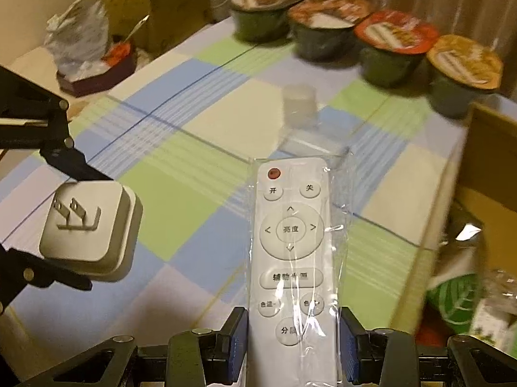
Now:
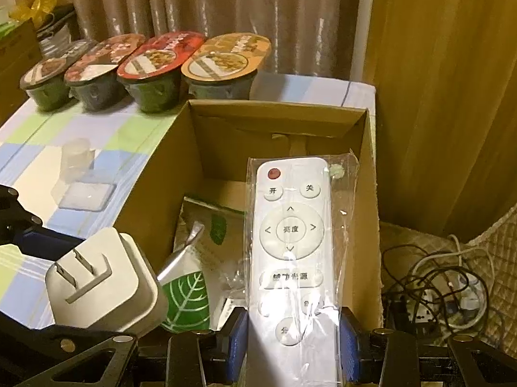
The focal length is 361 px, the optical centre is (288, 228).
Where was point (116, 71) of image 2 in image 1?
[352, 31]
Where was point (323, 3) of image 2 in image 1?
[502, 23]
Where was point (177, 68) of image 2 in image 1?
[423, 54]
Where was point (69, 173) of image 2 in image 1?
[293, 119]
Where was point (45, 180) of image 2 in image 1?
[261, 117]
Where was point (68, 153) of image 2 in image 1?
[287, 95]
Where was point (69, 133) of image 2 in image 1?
[282, 74]
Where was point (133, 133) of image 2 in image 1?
[358, 99]
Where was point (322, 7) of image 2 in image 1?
[501, 28]
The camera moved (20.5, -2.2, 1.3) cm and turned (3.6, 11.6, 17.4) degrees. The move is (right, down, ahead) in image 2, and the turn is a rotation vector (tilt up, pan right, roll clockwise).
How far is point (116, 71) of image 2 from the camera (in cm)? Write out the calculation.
Same point in image 1: (352, 31)
Lens distortion: too large to triangulate
Depth ≈ 55.4 cm
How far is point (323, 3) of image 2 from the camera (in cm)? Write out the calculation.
Same point in image 1: (502, 23)
Lens distortion: too large to triangulate
Depth ≈ 123.1 cm
